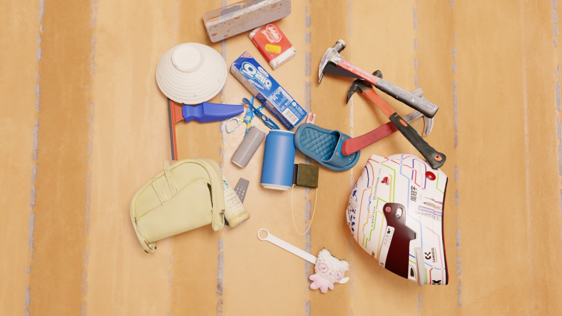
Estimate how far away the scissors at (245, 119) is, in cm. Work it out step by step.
Edge pixels: (254, 99), (225, 129)
Real span across the view ~ 10.9 cm
Apparent span = sqrt((254 - 225)**2 + (129 - 99)**2) = 42 px
Focal length ~ 400 px
Depth = focal length * real span / apparent span = 400 * 10.9 / 42 = 103.8 cm
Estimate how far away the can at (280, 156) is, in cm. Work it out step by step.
Edge pixels: (282, 130), (275, 189)
Real span across the view ~ 15.1 cm
Apparent span = sqrt((282 - 275)**2 + (189 - 130)**2) = 59 px
Depth = focal length * real span / apparent span = 400 * 15.1 / 59 = 102.4 cm
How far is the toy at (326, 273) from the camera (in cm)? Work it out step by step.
Edge pixels: (324, 247), (324, 293)
Real span across the view ~ 11.6 cm
Apparent span = 293 - 247 = 46 px
Depth = focal length * real span / apparent span = 400 * 11.6 / 46 = 100.9 cm
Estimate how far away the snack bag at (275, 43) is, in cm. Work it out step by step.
Edge pixels: (259, 26), (285, 62)
Real span across the view ~ 11.7 cm
Apparent span = sqrt((285 - 259)**2 + (62 - 26)**2) = 44 px
Depth = focal length * real span / apparent span = 400 * 11.7 / 44 = 106.4 cm
